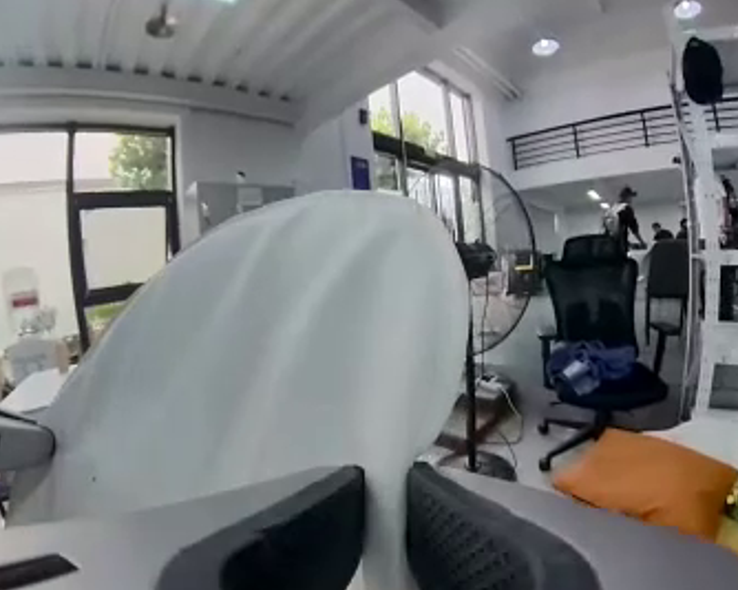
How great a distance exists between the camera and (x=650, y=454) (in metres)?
0.894

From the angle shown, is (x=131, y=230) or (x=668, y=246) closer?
(x=668, y=246)

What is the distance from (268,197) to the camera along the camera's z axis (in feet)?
9.595

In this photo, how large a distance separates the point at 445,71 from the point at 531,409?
6314mm

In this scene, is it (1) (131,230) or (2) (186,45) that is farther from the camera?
(1) (131,230)

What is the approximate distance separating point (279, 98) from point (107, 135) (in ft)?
5.846

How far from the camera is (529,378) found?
83.81 inches

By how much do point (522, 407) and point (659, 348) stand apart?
1.015 m

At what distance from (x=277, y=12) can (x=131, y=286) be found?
104.48 inches

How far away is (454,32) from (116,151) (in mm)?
3117

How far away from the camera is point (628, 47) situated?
14.600 ft

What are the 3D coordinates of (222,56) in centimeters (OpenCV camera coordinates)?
(-126.8, -202.3, 237.5)

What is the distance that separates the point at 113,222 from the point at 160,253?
529mm

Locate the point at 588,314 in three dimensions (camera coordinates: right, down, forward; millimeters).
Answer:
(1258, 116, 1697)

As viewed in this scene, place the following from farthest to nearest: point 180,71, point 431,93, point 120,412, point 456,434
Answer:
point 431,93
point 180,71
point 456,434
point 120,412

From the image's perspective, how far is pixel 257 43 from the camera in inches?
90.10

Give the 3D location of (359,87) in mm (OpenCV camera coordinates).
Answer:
(-107, -1928, 2812)

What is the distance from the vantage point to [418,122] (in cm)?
542.1

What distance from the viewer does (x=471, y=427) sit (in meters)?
1.528

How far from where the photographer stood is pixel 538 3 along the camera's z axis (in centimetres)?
162.3

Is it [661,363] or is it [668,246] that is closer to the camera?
[661,363]

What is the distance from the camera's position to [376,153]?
4757 mm

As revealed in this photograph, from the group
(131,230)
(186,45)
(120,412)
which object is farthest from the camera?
(131,230)
